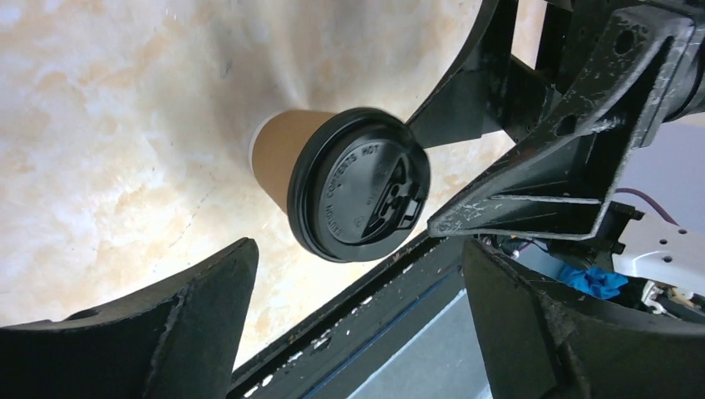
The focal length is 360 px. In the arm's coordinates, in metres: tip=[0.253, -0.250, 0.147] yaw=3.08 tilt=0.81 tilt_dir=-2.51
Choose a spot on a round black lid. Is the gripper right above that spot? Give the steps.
Round black lid: pixel (361, 176)
Where the gripper would land: (305, 213)
Offset right in the picture ≈ 0.029 m
Offset up in the picture ≈ 0.015 m
Picture right, in the arm's axes = (cos(yaw), sin(yaw)) = (cos(3.08), sin(3.08)) = (-0.998, 0.062)
Picture up, in the arm's axes = (-sin(yaw), cos(yaw)) = (-0.062, -0.998)
Move = offset right × picture right + offset up × picture up = 0.029 × (-0.998, 0.062) + 0.015 × (-0.062, -0.998) = (-0.030, -0.013) m
New position = tip + move = (0.253, -0.250) + (-0.030, -0.013) = (0.223, -0.263) m
Distance to move = √((-0.030)² + (-0.013)²) = 0.033 m
Lined up (within 0.02 m)? 0.033 ≥ 0.02, so no
